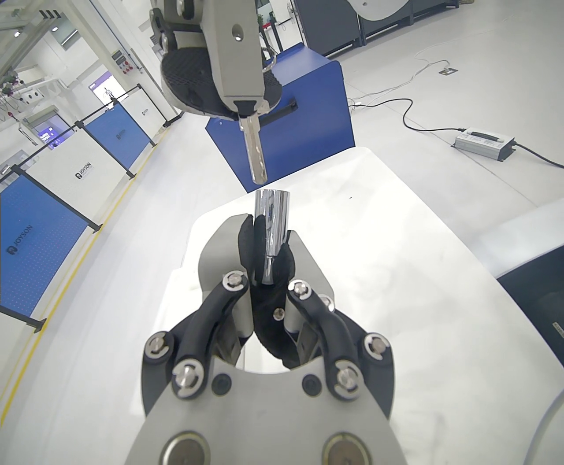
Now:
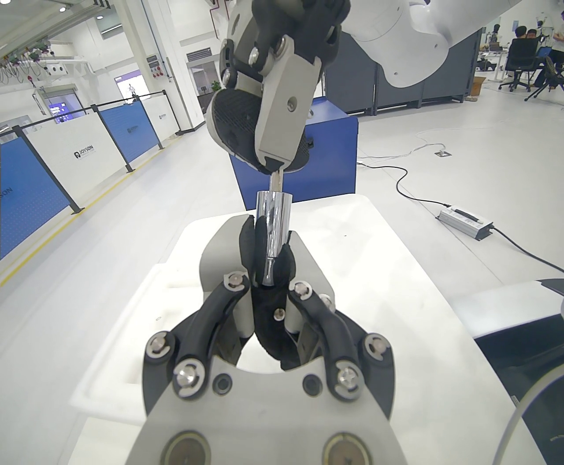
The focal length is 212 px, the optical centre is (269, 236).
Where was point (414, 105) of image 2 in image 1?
[406, 22]
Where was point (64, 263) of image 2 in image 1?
[101, 278]
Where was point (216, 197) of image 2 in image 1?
[219, 182]
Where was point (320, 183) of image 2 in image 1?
[315, 144]
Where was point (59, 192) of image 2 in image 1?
[75, 216]
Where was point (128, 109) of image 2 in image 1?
[110, 115]
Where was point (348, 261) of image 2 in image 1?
[357, 224]
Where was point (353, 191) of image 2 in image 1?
[353, 144]
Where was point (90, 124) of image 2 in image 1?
[81, 142]
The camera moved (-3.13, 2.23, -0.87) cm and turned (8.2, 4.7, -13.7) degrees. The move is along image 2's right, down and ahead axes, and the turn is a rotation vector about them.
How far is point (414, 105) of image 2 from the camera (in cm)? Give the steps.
Match in image 1: (406, 22)
Lens distortion: too large to triangulate
Depth: about 360.5 cm
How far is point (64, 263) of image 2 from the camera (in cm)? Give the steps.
Match in image 1: (101, 278)
Lens distortion: too large to triangulate
Depth: about 184.6 cm
